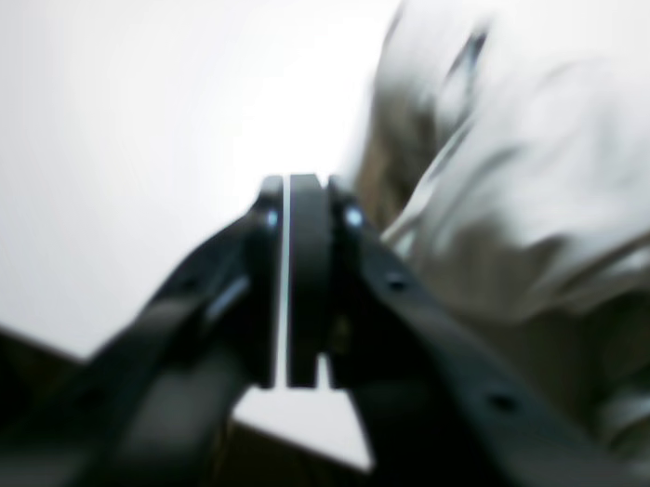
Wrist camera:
the spot at 290,46 or the spot at 375,286 in front: The spot at 375,286
the spot at 567,272 camera distance: 175 mm
nearer the camera, the spot at 527,358 or the spot at 160,45: The spot at 527,358
the spot at 145,132 z distance from camera: 238 mm
the spot at 207,66 observed depth: 262 mm
direct distance the spot at 160,45–the spot at 567,272: 224 mm
the spot at 207,66 distance from the spot at 290,46: 47 mm
the spot at 375,286–the spot at 527,358 distance: 162 mm
